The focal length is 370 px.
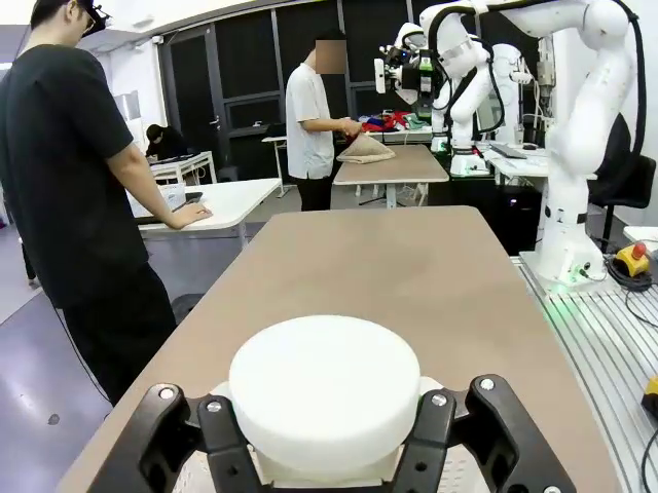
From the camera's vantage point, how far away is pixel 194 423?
0.100m

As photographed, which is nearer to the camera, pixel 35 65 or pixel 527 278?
pixel 35 65

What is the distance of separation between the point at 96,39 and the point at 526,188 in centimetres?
552.2

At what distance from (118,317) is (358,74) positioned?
14.351 ft

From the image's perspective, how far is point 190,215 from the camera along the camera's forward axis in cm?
115.1

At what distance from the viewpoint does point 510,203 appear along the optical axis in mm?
2495

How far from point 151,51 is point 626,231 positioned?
6.024 m

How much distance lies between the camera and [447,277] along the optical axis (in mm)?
659

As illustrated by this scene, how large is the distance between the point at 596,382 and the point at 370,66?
463.9cm

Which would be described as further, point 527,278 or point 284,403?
point 527,278

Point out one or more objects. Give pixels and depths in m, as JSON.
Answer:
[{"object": "tan table", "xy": [411, 278], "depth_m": 0.673}, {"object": "person", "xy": [72, 185], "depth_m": 0.747}]

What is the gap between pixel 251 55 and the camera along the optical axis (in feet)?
15.058

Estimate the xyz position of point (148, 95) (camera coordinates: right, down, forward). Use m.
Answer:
(-2.785, -2.448, 4.960)

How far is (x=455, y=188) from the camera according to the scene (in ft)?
6.471

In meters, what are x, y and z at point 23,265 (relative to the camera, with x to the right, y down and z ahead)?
(-3.868, 0.162, 3.590)

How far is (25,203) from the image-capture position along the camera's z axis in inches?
27.53

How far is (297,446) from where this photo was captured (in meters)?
0.082

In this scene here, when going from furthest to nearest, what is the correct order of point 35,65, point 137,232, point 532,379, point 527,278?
point 137,232, point 527,278, point 35,65, point 532,379
